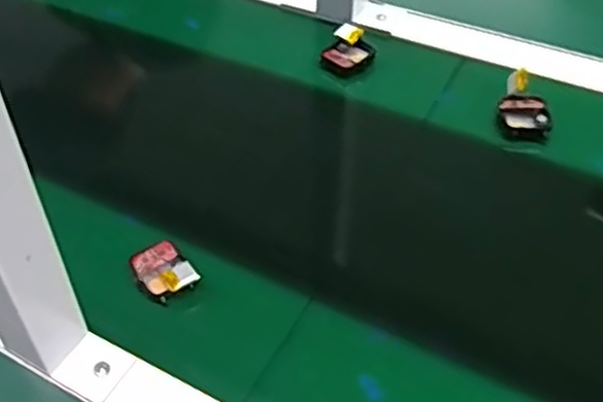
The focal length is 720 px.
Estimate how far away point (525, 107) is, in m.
0.571
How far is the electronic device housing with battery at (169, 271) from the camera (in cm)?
49.7
